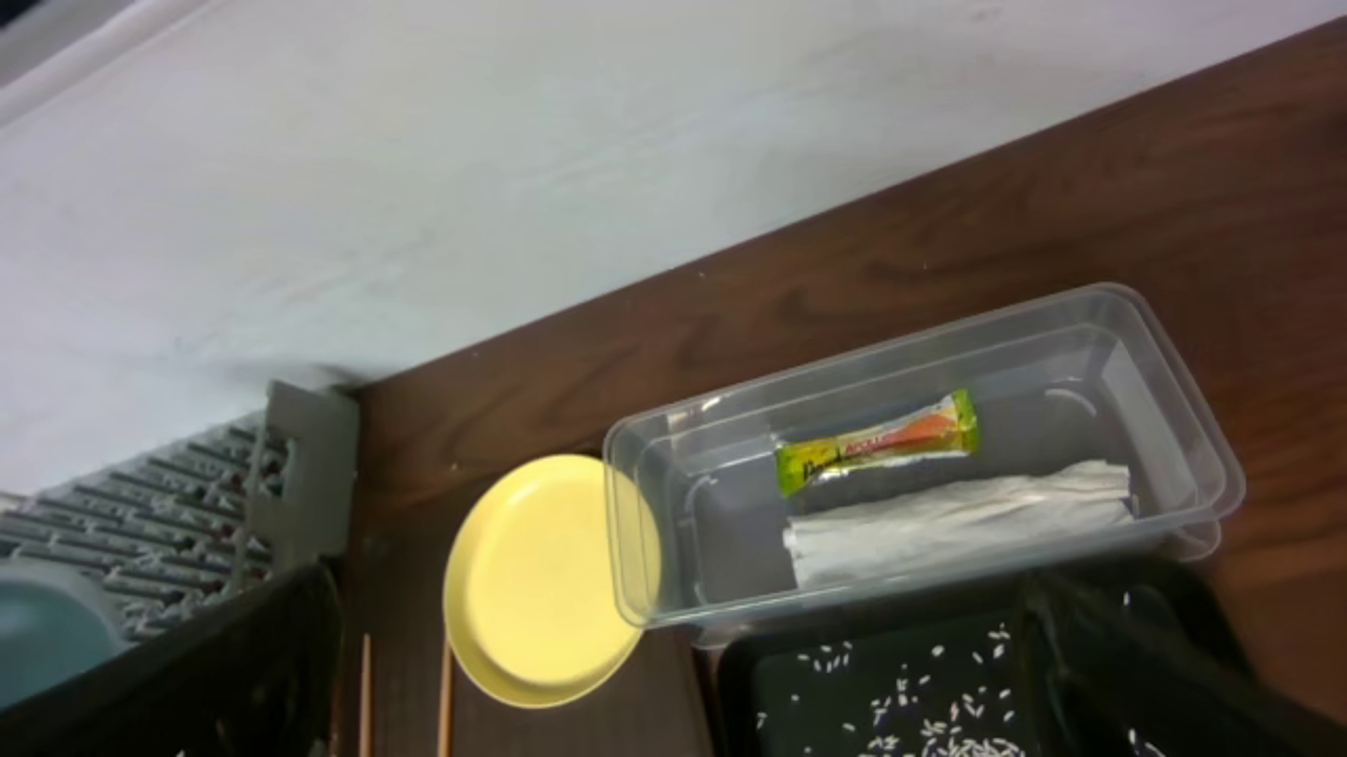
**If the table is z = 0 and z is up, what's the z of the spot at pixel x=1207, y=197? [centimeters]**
0.0 centimetres.

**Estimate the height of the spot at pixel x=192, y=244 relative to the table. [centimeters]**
22.7 centimetres.

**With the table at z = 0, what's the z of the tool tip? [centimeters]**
37.9 centimetres.

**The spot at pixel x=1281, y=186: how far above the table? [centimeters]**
0.0 centimetres.

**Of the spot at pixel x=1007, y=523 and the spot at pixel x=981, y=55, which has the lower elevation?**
The spot at pixel x=1007, y=523.

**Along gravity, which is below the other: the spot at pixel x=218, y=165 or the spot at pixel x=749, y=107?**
The spot at pixel x=749, y=107.

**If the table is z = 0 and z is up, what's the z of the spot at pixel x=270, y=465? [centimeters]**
7.9 centimetres.

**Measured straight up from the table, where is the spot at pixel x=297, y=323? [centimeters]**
11.9 centimetres.

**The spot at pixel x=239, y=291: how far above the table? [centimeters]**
17.3 centimetres.

